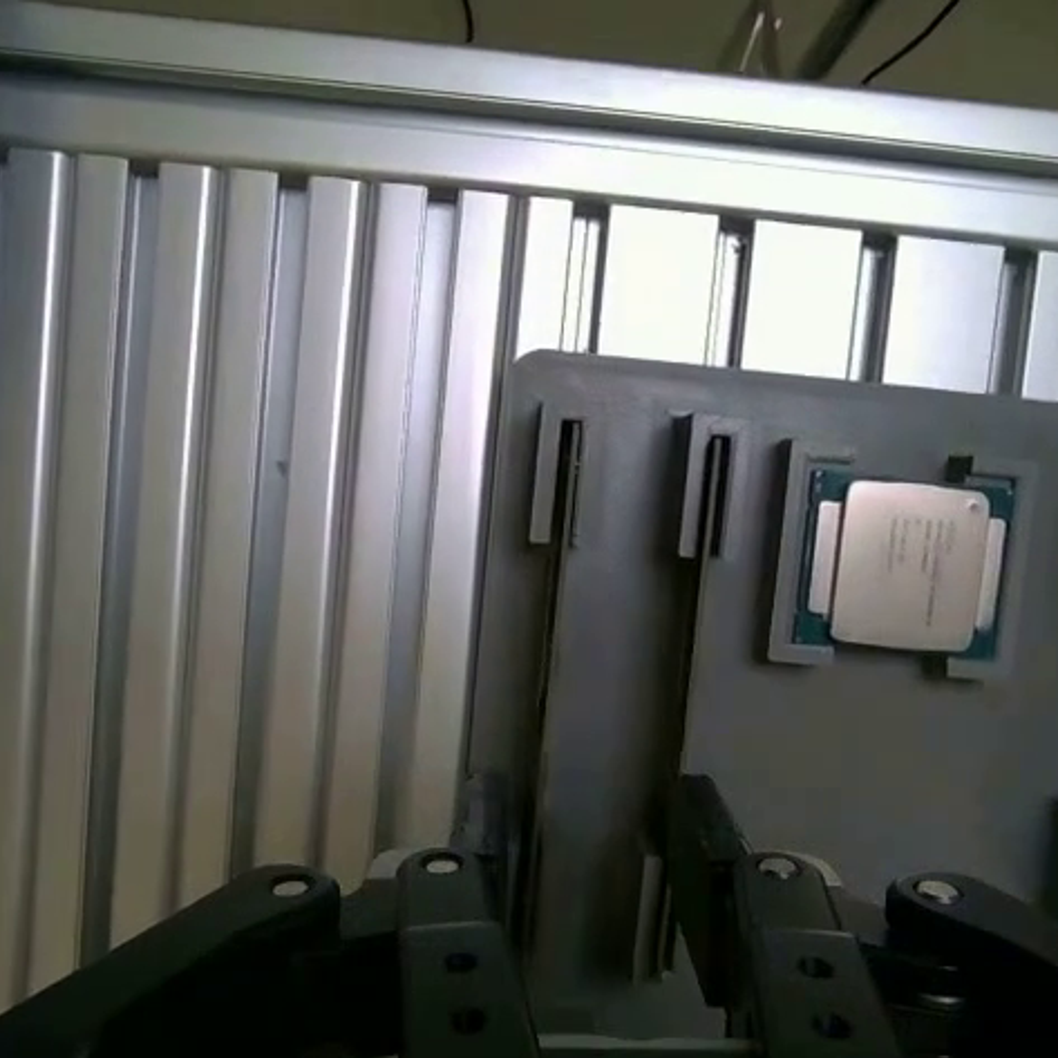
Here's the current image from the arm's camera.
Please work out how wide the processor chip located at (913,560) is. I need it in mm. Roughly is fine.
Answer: 42mm
